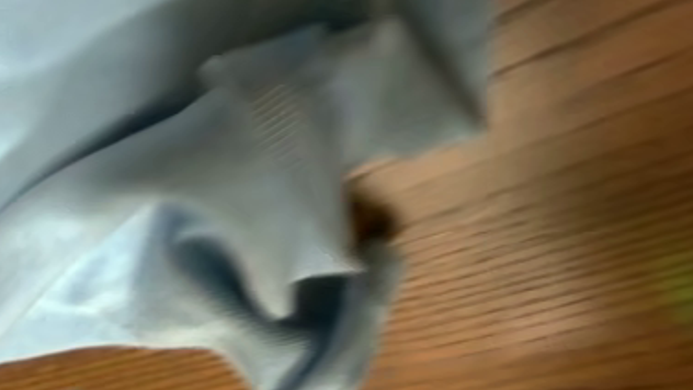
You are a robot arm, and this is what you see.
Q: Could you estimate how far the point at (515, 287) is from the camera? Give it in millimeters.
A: 154 millimeters
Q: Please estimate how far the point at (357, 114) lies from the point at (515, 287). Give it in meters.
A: 0.067 meters
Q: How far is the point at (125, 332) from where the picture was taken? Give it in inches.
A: 6.4 inches
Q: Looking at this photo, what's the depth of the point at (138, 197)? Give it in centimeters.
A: 12.0 centimeters
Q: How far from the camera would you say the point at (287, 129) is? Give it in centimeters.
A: 11.1 centimeters
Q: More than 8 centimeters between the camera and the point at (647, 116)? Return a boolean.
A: True
